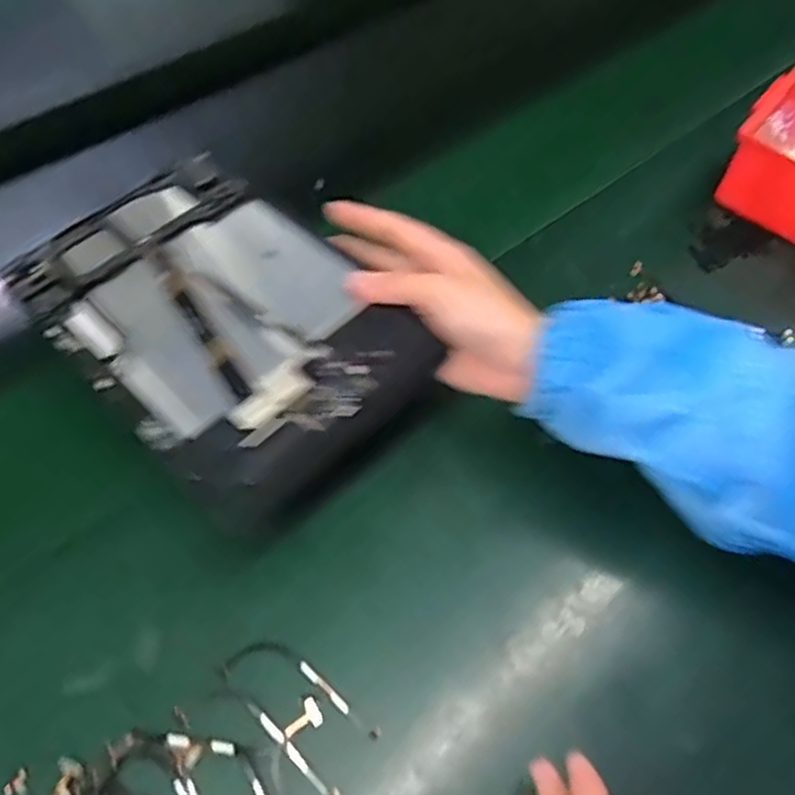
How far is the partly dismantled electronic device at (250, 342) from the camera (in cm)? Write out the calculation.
Opposite edges: (116, 200), (351, 455)
Physical span ≈ 19.5 cm
Span in the image = √((351 - 116)² + (455 - 200)²) = 347 px
Focal length ≈ 710 px
Distance = focal length · physical span / span in the image = 710 · 19.5 / 347 = 39.9 cm
